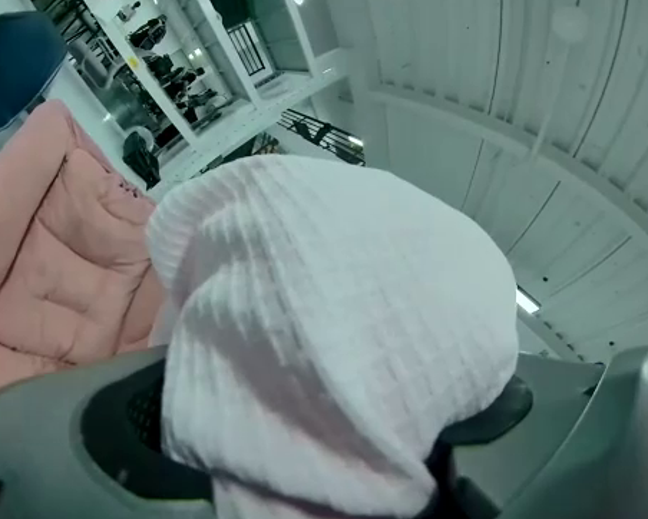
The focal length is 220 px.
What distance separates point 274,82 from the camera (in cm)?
115.3

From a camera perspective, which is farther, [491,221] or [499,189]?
[491,221]

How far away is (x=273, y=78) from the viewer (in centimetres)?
120.4

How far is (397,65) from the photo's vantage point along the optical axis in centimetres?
139.4

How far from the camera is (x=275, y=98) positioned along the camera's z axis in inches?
39.91

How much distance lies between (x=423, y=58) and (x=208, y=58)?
1.60 metres

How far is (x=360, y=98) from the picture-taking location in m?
1.79

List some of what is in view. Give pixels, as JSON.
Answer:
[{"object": "seat", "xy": [12, 287]}, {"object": "cloth", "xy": [333, 341]}]

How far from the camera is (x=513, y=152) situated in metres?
1.09

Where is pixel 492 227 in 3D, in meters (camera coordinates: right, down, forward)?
(1.759, -0.292, 1.913)

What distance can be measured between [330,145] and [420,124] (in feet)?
9.65

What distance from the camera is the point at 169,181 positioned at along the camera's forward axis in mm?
1148

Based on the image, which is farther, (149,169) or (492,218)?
(492,218)

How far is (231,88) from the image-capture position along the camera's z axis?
1.16m

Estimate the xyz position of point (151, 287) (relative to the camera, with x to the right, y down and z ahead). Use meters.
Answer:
(-0.479, 0.090, 0.509)

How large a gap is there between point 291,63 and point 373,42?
97.2cm

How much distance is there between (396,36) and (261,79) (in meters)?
1.17

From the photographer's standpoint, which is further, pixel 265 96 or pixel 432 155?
pixel 432 155
